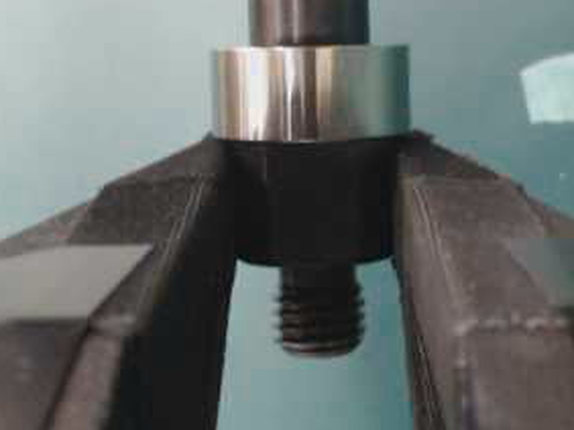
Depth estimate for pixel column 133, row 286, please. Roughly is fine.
Maybe 4 in.

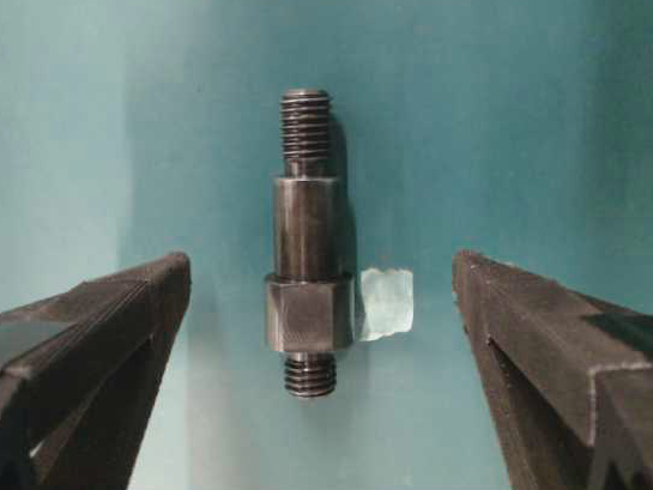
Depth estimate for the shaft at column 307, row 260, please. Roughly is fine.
Maybe 6 in.

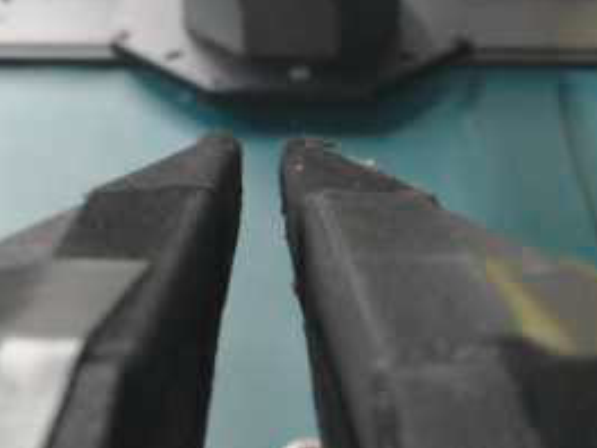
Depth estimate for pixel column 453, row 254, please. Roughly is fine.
Maybe 4 in.

